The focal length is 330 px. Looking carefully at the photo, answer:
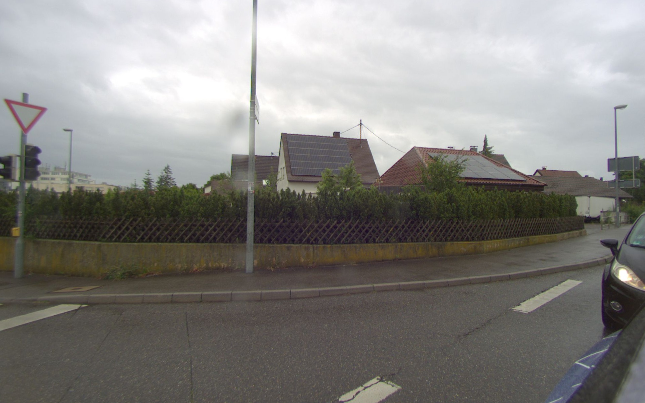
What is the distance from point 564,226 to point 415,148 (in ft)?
34.9

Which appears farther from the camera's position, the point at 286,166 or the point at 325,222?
the point at 286,166

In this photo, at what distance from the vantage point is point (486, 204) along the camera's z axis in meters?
9.83

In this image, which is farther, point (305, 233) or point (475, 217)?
point (475, 217)

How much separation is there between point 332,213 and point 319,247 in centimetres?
90

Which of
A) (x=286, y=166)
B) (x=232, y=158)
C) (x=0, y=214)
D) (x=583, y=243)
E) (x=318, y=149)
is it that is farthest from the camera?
(x=232, y=158)

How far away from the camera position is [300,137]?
3368cm

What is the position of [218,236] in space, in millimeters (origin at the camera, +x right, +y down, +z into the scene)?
(-2406, 904, 8065)

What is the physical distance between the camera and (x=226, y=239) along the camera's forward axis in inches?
307

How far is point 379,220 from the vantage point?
8645mm

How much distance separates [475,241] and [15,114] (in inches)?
470

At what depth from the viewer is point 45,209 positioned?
8758 millimetres

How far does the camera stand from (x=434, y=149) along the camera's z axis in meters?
22.2

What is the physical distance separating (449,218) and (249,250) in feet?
17.8

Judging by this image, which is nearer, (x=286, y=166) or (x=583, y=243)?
(x=583, y=243)

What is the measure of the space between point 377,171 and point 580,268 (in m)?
25.8

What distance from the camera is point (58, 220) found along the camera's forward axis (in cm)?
831

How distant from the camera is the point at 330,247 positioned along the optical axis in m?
7.90

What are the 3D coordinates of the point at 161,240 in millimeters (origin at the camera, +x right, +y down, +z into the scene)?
(-3714, 976, 7884)

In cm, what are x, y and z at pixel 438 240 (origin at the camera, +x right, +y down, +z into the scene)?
(323, 112, 891)

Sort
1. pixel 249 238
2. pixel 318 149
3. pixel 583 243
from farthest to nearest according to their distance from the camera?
pixel 318 149, pixel 583 243, pixel 249 238

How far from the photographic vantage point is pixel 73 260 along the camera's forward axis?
8.03 metres

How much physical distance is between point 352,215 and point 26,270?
8.42m
